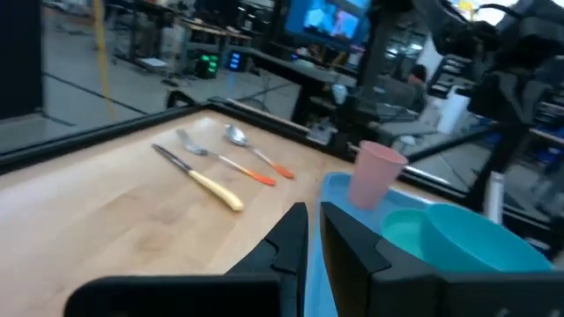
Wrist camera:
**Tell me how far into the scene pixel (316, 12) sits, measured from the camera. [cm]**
122.9 cm.

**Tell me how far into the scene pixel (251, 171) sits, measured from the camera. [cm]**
55.1 cm.

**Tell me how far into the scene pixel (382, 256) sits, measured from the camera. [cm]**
6.4 cm.

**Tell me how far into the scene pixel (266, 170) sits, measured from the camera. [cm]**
57.6 cm.

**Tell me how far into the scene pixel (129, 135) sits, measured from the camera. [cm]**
52.7 cm.

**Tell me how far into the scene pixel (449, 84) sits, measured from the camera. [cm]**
40.0 cm.

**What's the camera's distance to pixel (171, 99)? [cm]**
75.8 cm.

